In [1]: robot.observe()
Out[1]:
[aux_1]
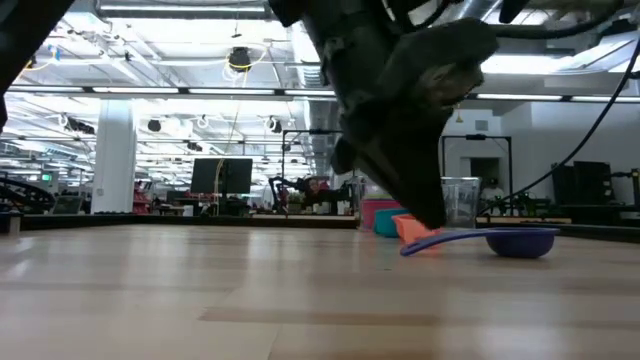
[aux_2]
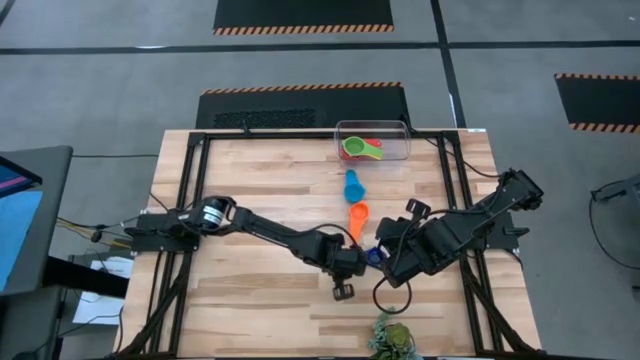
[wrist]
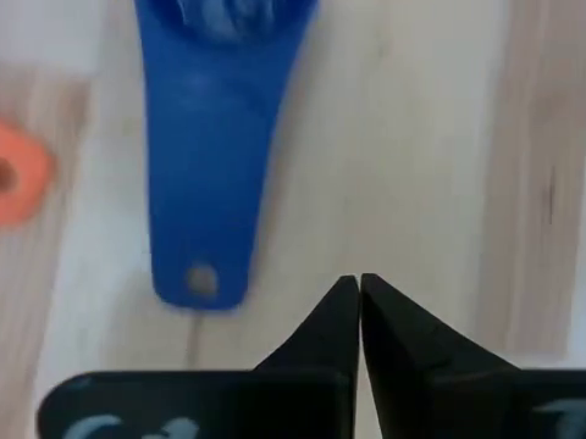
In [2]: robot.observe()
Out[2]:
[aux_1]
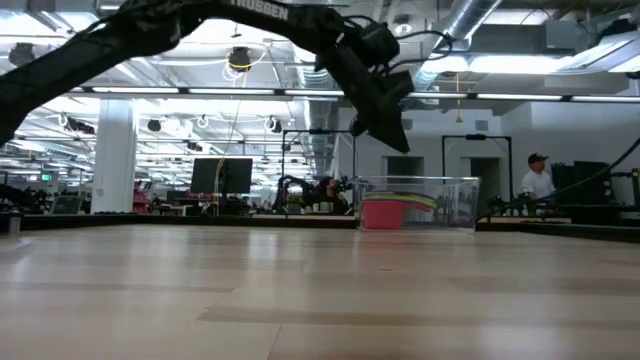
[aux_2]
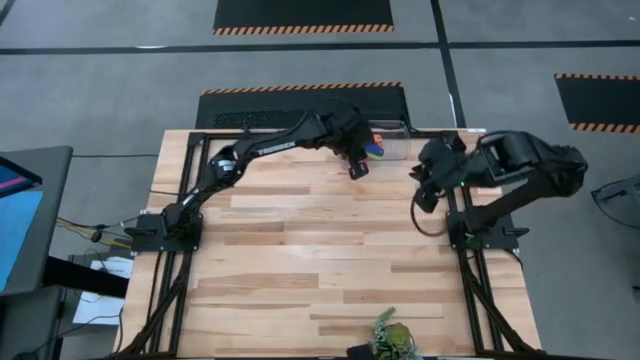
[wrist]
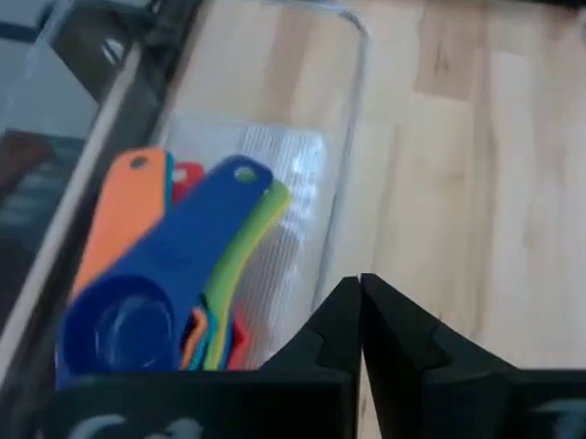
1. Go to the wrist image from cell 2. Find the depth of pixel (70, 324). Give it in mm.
Its depth is about 175 mm.
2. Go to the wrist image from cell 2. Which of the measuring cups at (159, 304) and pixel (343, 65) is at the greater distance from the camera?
Pixel (343, 65), it's more distant.
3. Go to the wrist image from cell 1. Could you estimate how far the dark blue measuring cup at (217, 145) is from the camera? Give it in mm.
About 118 mm.
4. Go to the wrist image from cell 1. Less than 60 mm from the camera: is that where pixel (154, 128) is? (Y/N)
N
